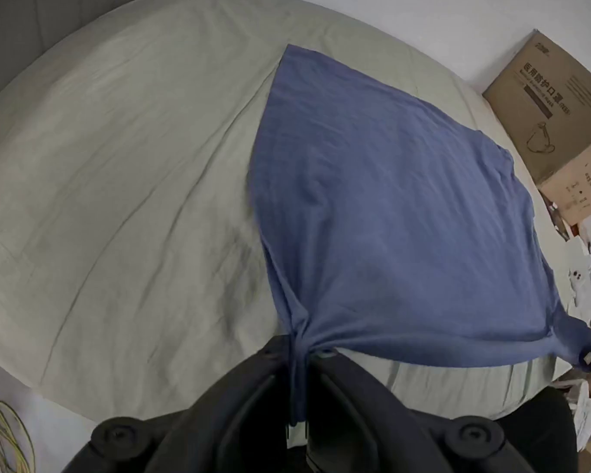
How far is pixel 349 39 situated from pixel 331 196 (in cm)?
57.0

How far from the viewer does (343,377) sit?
2.79 inches

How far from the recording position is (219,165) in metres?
0.221

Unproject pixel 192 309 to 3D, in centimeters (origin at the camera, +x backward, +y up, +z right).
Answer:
(-16.3, -5.2, -7.4)

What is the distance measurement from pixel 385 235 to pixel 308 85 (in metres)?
0.256

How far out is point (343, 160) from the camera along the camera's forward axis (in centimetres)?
26.9

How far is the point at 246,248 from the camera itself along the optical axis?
0.195 metres

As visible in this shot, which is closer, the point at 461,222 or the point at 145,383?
the point at 145,383

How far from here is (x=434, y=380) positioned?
0.193 metres

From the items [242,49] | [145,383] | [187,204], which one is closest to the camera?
[145,383]

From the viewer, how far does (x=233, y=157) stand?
0.230 m

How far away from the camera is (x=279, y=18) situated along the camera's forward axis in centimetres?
46.6

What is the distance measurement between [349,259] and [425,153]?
246 mm

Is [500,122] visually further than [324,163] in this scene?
Yes

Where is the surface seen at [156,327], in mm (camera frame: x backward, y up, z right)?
(-149, -64, -98)

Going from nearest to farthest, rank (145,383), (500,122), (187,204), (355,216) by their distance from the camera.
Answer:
(145,383) < (187,204) < (355,216) < (500,122)

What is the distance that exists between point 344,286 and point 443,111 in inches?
20.73

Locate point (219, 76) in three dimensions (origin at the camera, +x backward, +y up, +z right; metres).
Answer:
(-0.286, 0.222, -0.106)

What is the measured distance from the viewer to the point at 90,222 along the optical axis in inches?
6.34

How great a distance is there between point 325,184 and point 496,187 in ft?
1.255

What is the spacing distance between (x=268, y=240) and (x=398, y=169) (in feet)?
0.646

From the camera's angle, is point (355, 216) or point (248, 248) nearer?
point (248, 248)

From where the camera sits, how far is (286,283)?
7.49 inches
